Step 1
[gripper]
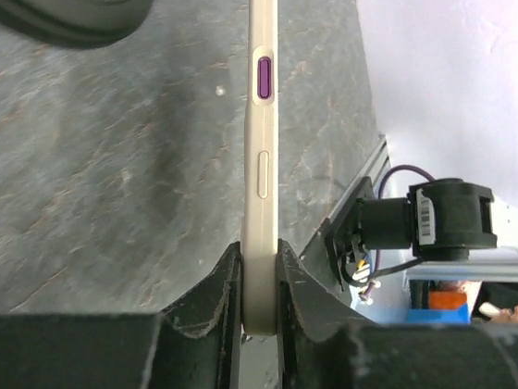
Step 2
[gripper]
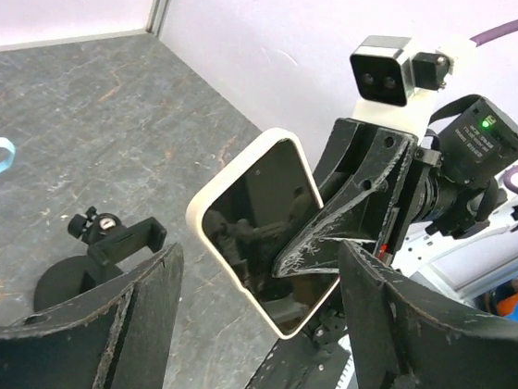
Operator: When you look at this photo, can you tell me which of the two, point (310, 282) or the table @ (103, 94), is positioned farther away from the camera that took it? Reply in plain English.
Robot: Between the table @ (103, 94) and point (310, 282), the one that lies farther from the camera is the table @ (103, 94).
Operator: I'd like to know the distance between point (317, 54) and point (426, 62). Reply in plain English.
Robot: The straight-line distance between point (317, 54) and point (426, 62) is 592 millimeters.
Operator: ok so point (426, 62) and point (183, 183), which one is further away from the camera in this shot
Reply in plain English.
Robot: Comparing how far point (426, 62) and point (183, 183) are from the camera, the farther is point (183, 183).
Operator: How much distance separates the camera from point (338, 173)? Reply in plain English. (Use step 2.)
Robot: From the lens, point (338, 173) is about 257 millimeters away.
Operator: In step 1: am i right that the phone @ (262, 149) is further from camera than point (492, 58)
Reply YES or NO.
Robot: NO.
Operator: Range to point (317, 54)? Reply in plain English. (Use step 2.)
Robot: The distance between the lens and point (317, 54) is 780 millimeters.
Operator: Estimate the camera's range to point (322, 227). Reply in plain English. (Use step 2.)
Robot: Measured from the camera, point (322, 227) is 226 millimeters away.
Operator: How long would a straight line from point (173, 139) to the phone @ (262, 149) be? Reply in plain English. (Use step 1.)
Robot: The actual distance between point (173, 139) and the phone @ (262, 149) is close to 78 millimeters.
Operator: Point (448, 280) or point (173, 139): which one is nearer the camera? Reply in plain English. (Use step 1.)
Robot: Out of point (448, 280) and point (173, 139), closest to the camera is point (173, 139).
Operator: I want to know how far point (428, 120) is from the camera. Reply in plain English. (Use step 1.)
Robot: The depth of point (428, 120) is 648 millimeters.
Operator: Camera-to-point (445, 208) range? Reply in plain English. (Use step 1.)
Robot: In camera coordinates, point (445, 208) has a depth of 362 millimeters.
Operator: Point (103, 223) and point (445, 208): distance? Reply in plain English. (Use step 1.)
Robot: Taking depth into account, point (103, 223) and point (445, 208) are 329 millimeters apart.
